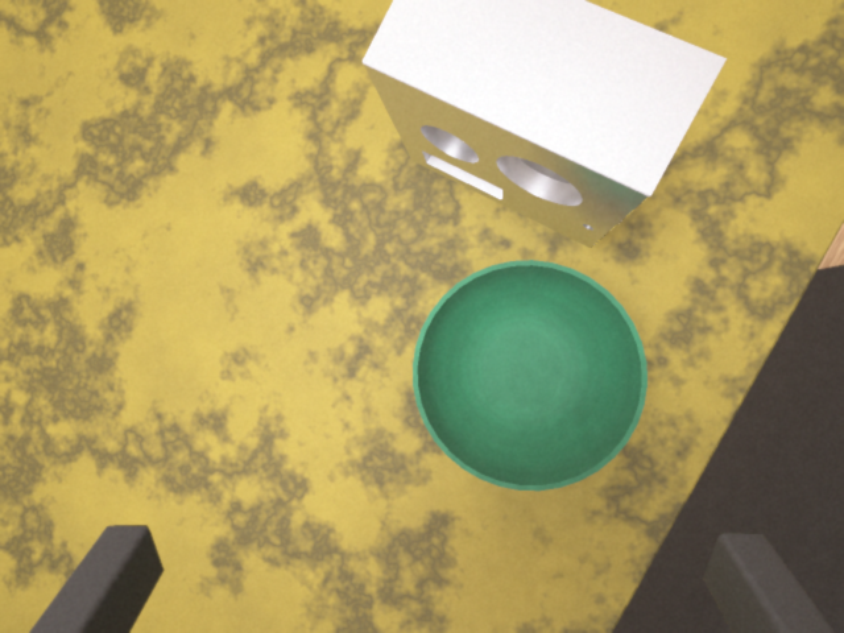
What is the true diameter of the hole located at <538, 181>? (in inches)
2 inches
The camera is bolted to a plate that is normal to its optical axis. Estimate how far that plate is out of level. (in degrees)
9°
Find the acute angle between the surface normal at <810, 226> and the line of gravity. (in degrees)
0°
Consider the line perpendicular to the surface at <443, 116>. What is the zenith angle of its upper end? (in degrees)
90°
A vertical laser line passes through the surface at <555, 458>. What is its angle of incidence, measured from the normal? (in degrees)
61°
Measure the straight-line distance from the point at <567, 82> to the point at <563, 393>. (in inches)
7 inches
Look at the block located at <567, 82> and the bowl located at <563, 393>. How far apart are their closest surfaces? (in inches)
1 inch
